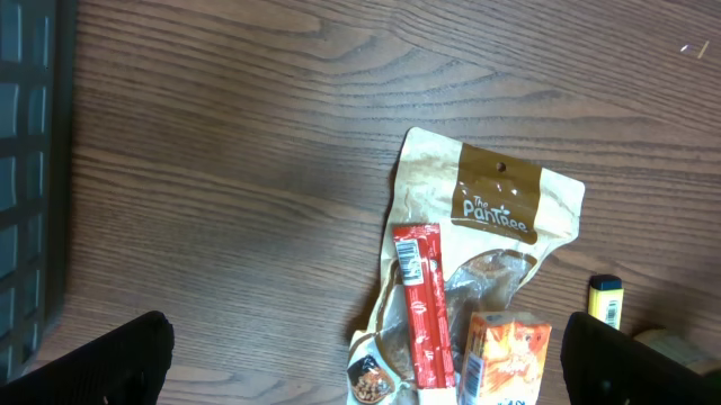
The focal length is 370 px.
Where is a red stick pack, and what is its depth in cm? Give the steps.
Position in the image: (417, 237)
Opposite edges: (407, 309), (445, 305)
Apparent span = sqrt((445 - 407)**2 + (309 - 305)**2) = 38 px
True span ~ 2.8 cm
Distance from the camera = focal length * true span / apparent span = 370 * 2.8 / 38 = 27.3 cm
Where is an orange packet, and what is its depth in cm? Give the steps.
Position in the image: (507, 347)
Opposite edges: (466, 354), (544, 366)
Apparent span = sqrt((544 - 466)**2 + (366 - 354)**2) = 79 px
True span ~ 5.4 cm
Distance from the camera = focal length * true span / apparent span = 370 * 5.4 / 79 = 25.3 cm
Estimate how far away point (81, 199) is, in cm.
25.6
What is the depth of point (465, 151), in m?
0.276
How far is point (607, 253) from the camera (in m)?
0.314
